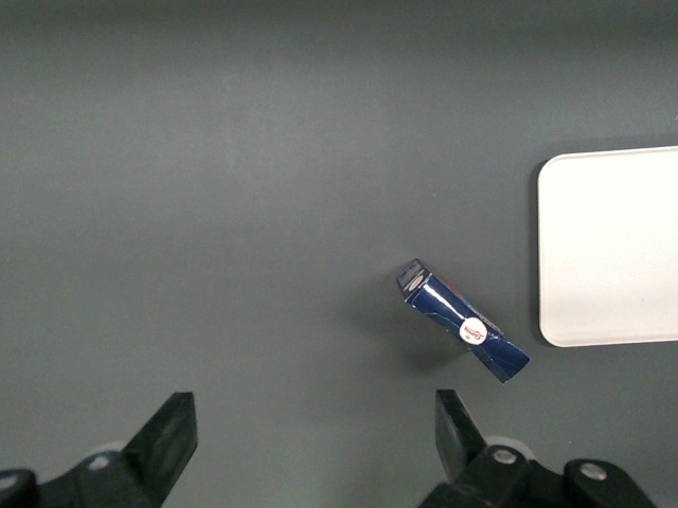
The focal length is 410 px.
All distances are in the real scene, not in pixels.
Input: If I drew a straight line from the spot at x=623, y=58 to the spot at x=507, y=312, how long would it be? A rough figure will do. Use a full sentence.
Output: The actual distance between the spot at x=623, y=58 and the spot at x=507, y=312 is close to 14 inches.
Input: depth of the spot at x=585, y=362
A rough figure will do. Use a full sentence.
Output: From where the picture was taken, the spot at x=585, y=362 is about 23 inches away.
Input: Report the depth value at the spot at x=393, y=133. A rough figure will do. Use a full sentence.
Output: Relative to the camera, the spot at x=393, y=133 sits at a depth of 21 inches.
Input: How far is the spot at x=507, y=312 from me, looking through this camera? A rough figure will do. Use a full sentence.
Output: Measured from the camera, the spot at x=507, y=312 is 22 inches away.
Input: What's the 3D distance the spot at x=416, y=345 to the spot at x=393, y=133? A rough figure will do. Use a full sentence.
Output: The direct distance between the spot at x=416, y=345 and the spot at x=393, y=133 works out to 11 inches.
